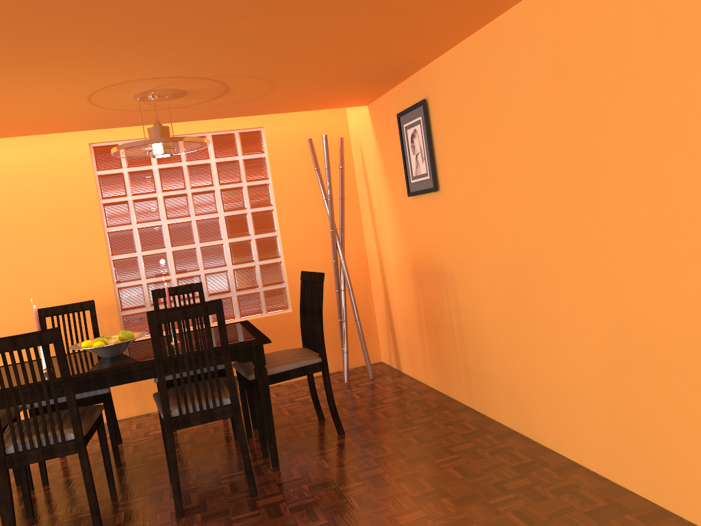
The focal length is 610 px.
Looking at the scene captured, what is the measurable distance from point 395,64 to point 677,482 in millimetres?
2028

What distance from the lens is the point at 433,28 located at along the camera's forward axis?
92.5 inches

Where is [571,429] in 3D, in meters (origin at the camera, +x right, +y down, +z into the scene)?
(0.84, 0.63, 2.29)

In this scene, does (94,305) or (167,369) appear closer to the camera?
(167,369)

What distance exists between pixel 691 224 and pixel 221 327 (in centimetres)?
162

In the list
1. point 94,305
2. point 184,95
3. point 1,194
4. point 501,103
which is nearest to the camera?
point 501,103

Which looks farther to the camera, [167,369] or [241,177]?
[241,177]

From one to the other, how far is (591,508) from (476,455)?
0.60 m

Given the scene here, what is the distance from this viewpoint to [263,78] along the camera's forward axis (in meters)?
2.74

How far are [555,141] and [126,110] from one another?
80.0 inches

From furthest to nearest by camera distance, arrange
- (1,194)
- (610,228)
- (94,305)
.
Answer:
(1,194) > (94,305) > (610,228)

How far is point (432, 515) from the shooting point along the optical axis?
206cm

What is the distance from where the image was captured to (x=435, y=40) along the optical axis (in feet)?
8.29

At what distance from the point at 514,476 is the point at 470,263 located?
0.98 m

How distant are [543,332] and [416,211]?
118 centimetres

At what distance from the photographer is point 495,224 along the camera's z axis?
101 inches

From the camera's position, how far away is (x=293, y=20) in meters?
2.02

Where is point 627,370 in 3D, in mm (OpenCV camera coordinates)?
(892, 345, 1957)

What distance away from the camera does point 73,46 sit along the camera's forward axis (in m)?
1.97

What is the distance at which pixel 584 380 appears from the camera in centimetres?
218

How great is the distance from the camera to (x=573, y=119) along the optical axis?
79.1 inches

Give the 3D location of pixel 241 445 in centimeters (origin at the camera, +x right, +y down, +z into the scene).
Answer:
(-43, 72, 241)

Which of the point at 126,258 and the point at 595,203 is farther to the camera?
the point at 126,258
